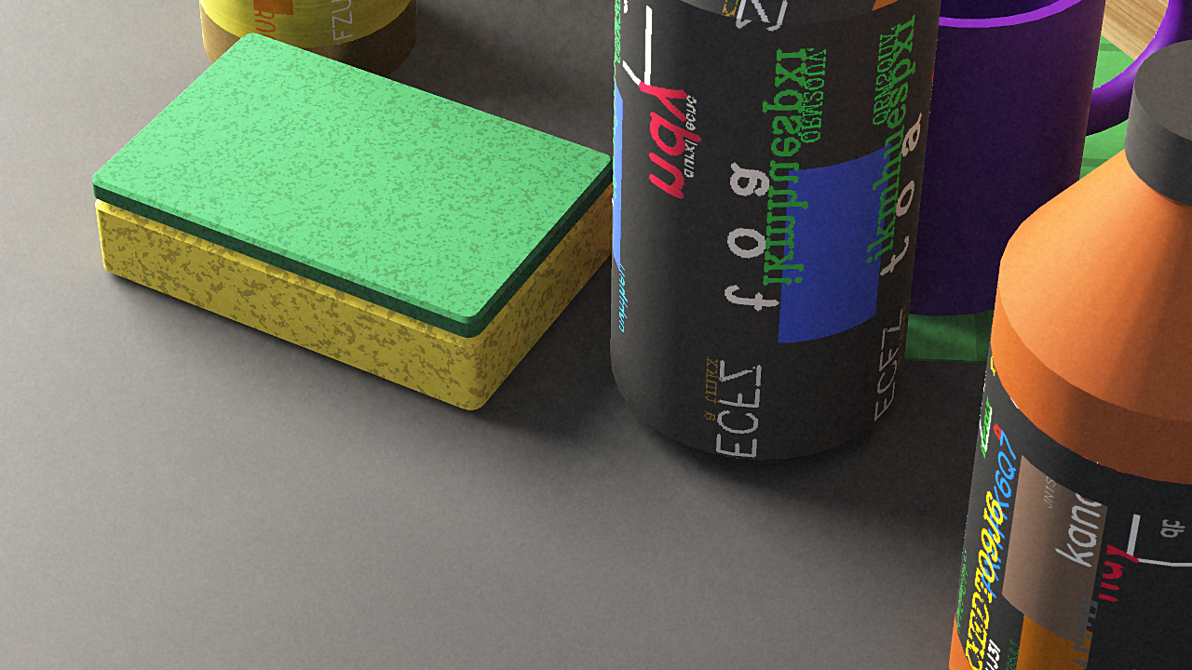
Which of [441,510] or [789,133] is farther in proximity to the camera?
[441,510]

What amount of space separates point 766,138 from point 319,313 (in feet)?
0.413

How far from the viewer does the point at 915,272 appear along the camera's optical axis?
0.653 metres

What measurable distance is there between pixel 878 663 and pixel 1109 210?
12.6 centimetres

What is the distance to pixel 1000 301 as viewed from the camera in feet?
1.688

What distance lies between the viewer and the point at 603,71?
729 millimetres

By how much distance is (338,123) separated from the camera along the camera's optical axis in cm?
66.7

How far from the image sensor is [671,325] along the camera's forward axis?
23.69 inches

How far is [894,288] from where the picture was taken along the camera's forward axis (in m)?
0.604

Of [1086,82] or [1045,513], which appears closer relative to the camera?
[1045,513]

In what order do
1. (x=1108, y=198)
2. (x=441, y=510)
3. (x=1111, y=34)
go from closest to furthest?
(x=1108, y=198) → (x=441, y=510) → (x=1111, y=34)

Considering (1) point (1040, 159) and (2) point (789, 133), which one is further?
(1) point (1040, 159)

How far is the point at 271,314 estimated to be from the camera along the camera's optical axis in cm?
64.9

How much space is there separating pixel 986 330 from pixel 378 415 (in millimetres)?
137

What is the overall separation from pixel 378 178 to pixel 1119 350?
0.213 m

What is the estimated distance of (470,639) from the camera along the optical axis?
0.589 metres

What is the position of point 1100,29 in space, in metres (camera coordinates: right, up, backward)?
(0.109, 0.066, -0.635)

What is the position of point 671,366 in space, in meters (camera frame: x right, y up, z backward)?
(0.016, -0.006, -0.609)

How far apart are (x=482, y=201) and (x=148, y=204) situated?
0.240 ft

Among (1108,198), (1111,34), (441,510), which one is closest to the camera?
(1108,198)

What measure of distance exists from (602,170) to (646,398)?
6.1 centimetres

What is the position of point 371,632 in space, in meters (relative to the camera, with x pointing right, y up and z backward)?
(-0.045, -0.059, -0.590)

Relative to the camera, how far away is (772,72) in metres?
0.550
